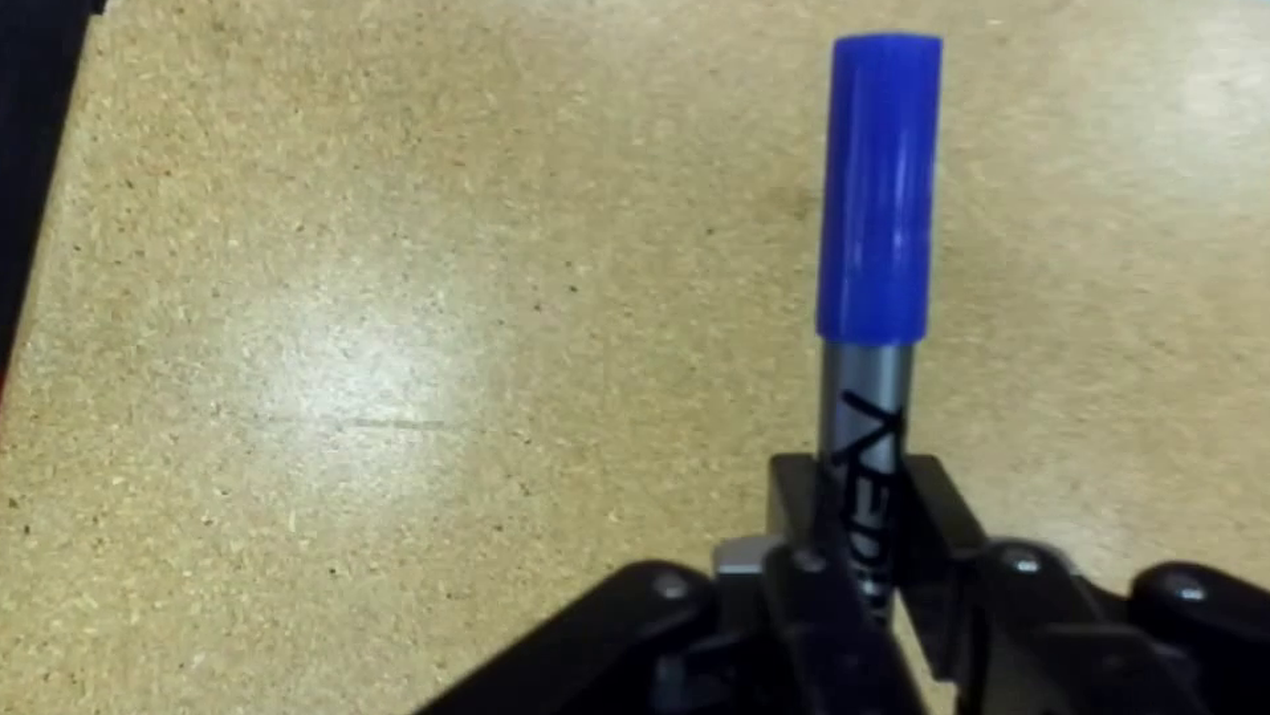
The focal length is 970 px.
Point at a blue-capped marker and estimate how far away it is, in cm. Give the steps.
Location: (884, 89)
Edge pixels: (817, 321), (924, 328)
Apparent size = sqrt((924 - 817)^2 + (328 - 321)^2) = 107 px
Actual size: about 1.8 cm
Depth = focal length * actual size / apparent size = 970 * 1.8 / 107 = 16.3 cm
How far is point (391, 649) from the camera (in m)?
0.299
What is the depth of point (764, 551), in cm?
13.8
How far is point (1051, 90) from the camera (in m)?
0.318
